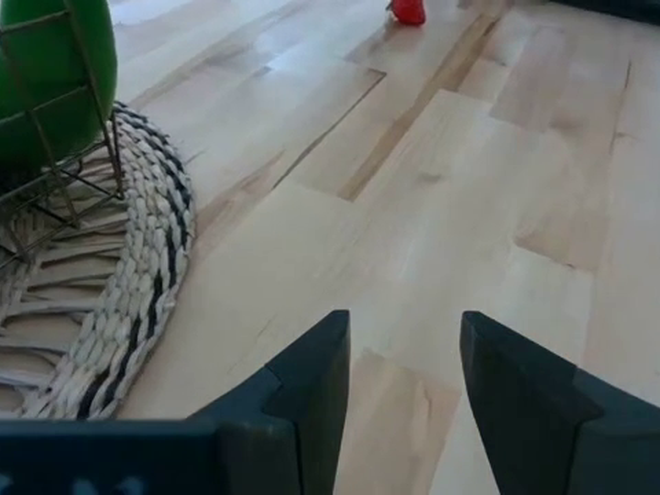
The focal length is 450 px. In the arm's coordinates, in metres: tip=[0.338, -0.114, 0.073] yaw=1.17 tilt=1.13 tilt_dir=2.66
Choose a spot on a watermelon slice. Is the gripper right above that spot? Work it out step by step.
Watermelon slice: at (7, 150)
Spot straight below the gripper: (363, 439)
Offset right in the picture ≈ -0.149 m
Offset up in the picture ≈ 0.086 m
Picture right, in the arm's axes = (cos(yaw), sin(yaw)) = (cos(1.17), sin(1.17)) = (0.390, 0.921)
Picture up, in the arm's axes = (-sin(yaw), cos(yaw)) = (-0.921, 0.390)
Move = offset right · picture right + offset up · picture up = -0.149 · (0.390, 0.921) + 0.086 · (-0.921, 0.390) = (-0.137, -0.104) m
New position = tip + move = (0.338, -0.114) + (-0.137, -0.104) = (0.201, -0.218) m
Length of the move = √((-0.137)² + (-0.104)²) = 0.172 m
Lined up (within 0.02 m)? 0.172 ≥ 0.02, so no
